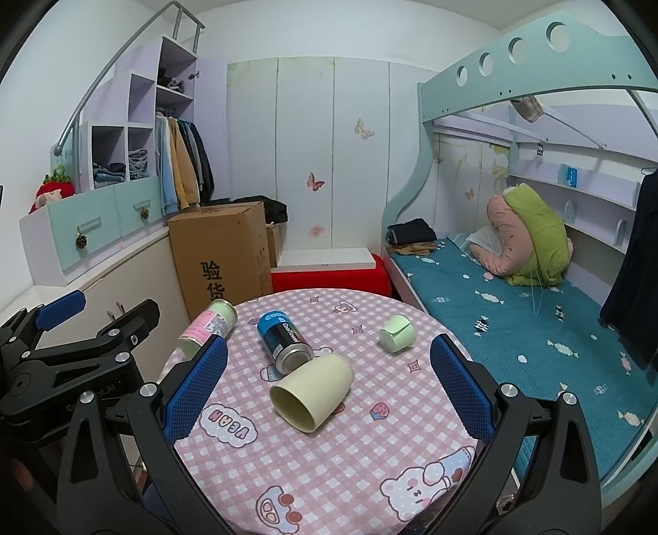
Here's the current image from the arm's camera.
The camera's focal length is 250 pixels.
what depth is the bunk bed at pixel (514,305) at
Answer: about 39.7 inches
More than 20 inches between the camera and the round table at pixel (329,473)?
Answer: no
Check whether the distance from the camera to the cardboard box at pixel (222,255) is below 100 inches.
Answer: yes
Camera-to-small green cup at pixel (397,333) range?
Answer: about 16.0 inches
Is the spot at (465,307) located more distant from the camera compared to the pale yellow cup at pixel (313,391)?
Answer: yes
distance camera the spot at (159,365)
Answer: about 36.9 inches
